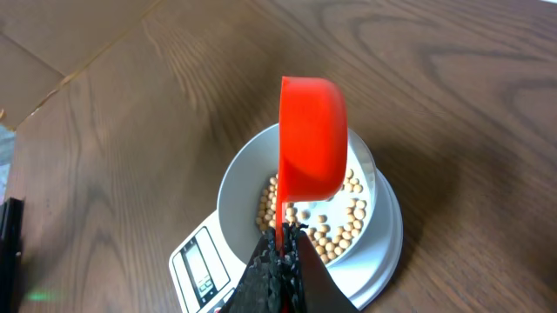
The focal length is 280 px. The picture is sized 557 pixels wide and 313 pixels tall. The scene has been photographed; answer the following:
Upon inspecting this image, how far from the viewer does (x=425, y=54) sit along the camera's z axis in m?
0.311

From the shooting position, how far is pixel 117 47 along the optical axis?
74.0 centimetres

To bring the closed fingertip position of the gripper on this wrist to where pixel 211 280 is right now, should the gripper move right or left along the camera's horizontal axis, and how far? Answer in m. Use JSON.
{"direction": "left", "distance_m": 0.060}

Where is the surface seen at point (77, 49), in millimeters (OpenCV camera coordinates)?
(-530, -281, 747)

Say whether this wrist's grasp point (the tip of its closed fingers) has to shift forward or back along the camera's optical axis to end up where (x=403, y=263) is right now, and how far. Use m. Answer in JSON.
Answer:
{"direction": "forward", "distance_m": 0.127}

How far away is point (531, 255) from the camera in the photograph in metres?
0.192

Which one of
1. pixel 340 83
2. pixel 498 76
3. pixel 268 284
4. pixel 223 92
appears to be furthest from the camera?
pixel 223 92

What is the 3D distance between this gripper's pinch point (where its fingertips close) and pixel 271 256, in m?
0.015

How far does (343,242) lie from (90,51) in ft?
2.820

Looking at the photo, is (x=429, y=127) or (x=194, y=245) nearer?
(x=429, y=127)

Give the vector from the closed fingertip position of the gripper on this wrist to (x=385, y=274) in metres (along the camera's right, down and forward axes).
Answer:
(0.080, 0.052, 0.109)

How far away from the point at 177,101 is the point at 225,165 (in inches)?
7.57

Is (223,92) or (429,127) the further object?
(223,92)

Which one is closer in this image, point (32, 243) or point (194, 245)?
point (194, 245)

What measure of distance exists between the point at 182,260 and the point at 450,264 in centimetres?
24.5

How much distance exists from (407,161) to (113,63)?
28.40 inches

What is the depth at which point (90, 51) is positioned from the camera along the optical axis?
0.763m

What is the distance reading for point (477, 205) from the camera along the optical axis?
0.721 feet

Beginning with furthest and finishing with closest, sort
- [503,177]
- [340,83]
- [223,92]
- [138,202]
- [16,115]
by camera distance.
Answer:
[16,115] → [223,92] → [138,202] → [340,83] → [503,177]

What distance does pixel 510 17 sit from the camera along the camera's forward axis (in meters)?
0.288

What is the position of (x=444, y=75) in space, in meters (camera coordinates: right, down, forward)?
(0.173, -0.082, 0.288)

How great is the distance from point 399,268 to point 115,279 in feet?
1.068

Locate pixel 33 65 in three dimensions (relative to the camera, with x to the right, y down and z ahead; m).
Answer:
(-0.629, -0.233, 0.726)

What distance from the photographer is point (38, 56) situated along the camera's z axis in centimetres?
71.8

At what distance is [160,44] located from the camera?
63.1 cm

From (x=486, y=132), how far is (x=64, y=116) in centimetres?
81.3

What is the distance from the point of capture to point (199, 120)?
0.429 meters
